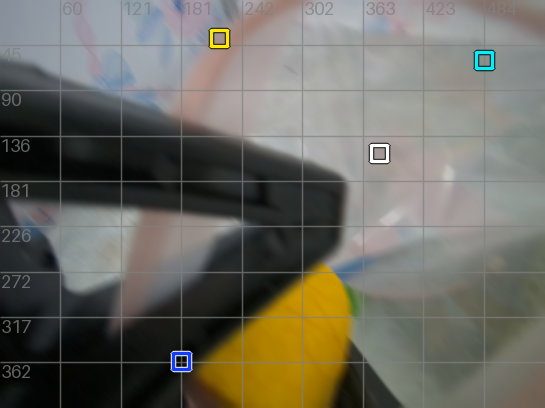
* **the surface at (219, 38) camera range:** 23.4 in
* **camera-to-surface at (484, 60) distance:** 14.9 in
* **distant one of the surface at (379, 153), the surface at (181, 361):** the surface at (379, 153)
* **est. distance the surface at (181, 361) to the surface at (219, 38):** 28.1 in
